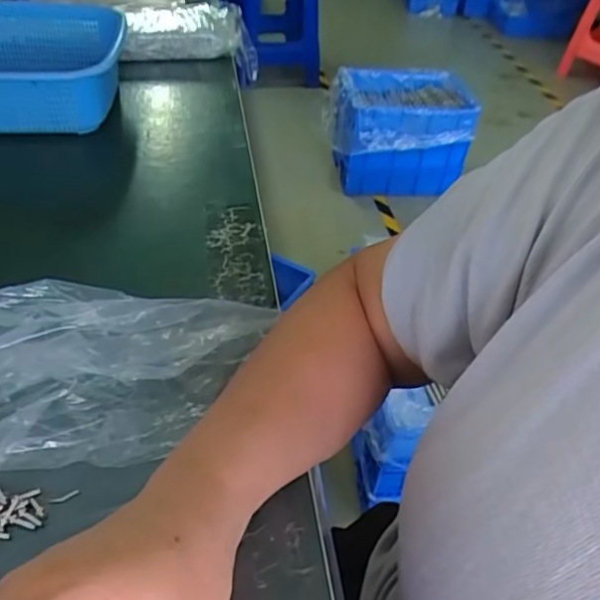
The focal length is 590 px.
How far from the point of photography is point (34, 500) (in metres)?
0.33

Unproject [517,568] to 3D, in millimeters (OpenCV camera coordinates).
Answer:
(79, 98, 212)

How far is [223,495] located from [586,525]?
0.440 feet

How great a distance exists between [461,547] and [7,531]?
236 millimetres

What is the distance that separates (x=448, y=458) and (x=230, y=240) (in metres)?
0.30

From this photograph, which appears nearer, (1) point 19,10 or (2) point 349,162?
(1) point 19,10

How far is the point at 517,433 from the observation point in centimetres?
22.7

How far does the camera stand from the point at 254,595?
0.30m

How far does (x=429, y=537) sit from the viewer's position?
10.08 inches

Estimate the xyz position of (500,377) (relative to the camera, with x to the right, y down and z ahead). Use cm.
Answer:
(8.5, 3.3, 24.7)

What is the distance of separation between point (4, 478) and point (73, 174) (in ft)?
1.52

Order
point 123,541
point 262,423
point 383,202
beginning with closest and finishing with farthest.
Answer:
point 123,541 < point 262,423 < point 383,202

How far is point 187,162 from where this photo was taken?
592 mm

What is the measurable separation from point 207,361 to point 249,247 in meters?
0.14

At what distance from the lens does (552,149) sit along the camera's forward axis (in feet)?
0.83

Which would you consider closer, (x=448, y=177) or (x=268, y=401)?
(x=268, y=401)

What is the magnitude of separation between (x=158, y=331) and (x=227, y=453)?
13.4cm

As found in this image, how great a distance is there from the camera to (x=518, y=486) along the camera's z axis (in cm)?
21.9

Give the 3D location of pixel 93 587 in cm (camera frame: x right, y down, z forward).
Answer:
(-6.4, 9.0, 18.4)

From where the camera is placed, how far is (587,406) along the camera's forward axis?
0.20 metres

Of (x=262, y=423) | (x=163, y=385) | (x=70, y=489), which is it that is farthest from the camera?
(x=163, y=385)

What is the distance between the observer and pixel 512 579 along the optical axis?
0.21 m
